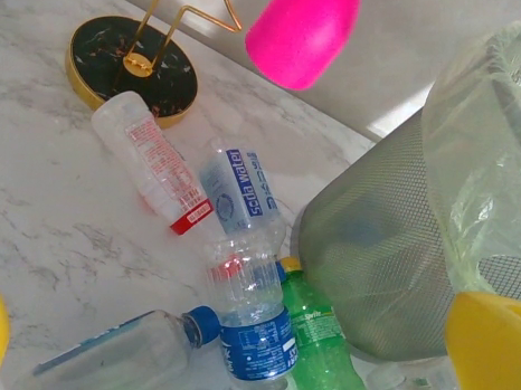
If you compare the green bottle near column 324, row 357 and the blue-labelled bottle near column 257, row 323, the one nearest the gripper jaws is the blue-labelled bottle.
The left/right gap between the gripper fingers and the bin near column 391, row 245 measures 5.5 inches to the right.
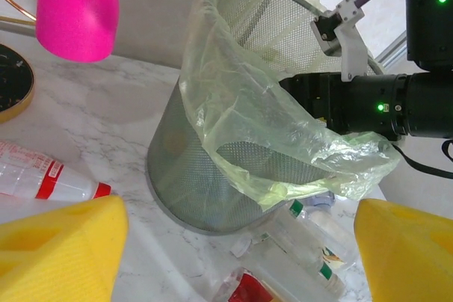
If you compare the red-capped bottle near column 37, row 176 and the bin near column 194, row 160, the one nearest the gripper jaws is the bin.
